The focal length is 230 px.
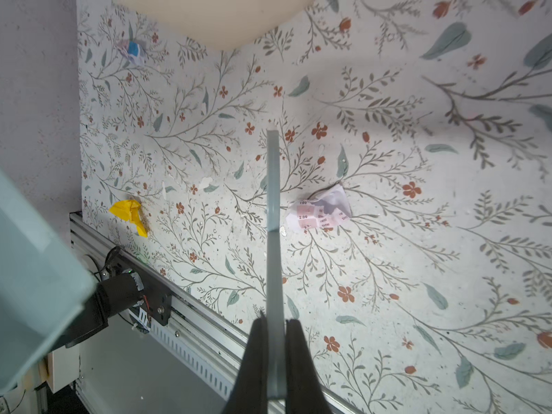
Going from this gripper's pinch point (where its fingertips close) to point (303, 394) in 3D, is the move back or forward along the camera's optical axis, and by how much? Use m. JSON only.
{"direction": "back", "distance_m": 0.034}

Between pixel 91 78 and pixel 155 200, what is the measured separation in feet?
0.95

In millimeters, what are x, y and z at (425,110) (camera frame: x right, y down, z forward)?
(130, -78, 197)

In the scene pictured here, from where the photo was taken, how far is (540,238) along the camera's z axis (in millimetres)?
173

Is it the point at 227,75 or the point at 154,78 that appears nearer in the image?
the point at 227,75

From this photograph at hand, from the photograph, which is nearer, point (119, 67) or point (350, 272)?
point (350, 272)

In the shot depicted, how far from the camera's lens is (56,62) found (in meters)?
0.51

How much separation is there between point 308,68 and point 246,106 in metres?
0.09

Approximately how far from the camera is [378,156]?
0.727ft

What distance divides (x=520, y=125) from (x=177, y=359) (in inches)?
22.08

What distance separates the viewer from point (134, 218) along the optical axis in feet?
1.39

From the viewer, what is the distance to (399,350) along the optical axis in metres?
0.24

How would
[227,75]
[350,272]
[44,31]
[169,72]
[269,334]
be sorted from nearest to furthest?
[269,334] < [350,272] < [227,75] < [169,72] < [44,31]

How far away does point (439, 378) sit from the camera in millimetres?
221

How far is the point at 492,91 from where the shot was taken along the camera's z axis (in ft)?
0.57

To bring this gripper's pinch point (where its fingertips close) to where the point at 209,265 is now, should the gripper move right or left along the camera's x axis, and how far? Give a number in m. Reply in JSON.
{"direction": "left", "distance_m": 0.102}

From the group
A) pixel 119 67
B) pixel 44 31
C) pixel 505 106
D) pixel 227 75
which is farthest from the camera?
pixel 44 31

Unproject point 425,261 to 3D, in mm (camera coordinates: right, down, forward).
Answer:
(138, 47, 213)

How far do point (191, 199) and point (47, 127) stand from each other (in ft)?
1.49

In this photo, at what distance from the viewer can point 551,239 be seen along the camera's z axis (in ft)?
0.56

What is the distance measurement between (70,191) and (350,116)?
70.9 cm

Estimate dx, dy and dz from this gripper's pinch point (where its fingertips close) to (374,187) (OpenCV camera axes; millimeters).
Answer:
(97, -66, 132)

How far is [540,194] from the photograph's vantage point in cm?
16.9

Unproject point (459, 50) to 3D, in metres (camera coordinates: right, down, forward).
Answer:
(0.146, -0.117, 0.181)

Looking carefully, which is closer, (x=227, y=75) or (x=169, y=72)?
(x=227, y=75)

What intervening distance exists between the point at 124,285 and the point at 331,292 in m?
0.38

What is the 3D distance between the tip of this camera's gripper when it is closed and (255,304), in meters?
0.24
